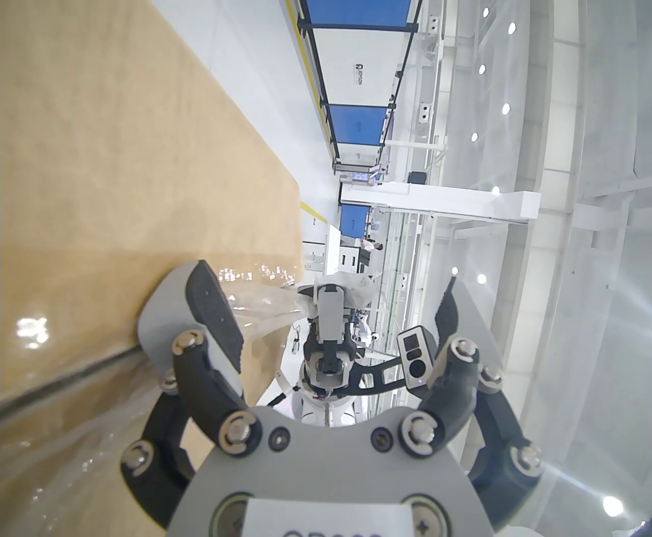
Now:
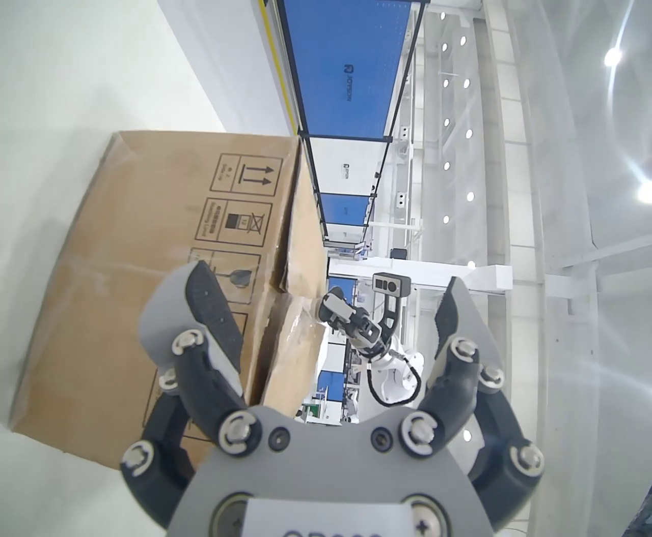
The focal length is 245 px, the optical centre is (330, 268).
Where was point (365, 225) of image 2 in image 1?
[382, 144]
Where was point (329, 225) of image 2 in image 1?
[340, 144]
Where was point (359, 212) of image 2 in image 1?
[375, 129]
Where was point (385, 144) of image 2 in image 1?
[408, 35]
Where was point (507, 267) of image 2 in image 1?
[535, 194]
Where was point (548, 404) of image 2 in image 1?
[553, 333]
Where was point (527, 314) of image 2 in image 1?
[548, 245]
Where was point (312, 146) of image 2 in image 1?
[317, 41]
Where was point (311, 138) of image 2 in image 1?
[316, 30]
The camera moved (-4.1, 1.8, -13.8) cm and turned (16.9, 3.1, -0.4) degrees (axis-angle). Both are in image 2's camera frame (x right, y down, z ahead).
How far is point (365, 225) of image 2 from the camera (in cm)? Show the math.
In image 1: (382, 144)
Lens distortion: small
Corrected for the turn = (382, 144) rotated by (-16.9, -3.1, 0.4) degrees = (365, 226)
Disparity in y = 226 - 225 = 1 px, too small to triangulate
Estimated depth: about 489.6 cm
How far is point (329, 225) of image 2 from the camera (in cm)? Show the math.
In image 1: (340, 144)
Lens distortion: small
Corrected for the turn = (340, 144) rotated by (-16.9, -3.1, 0.4) degrees = (327, 225)
Disparity in x = 327 - 329 = -2 px, too small to triangulate
Estimated depth: about 506.3 cm
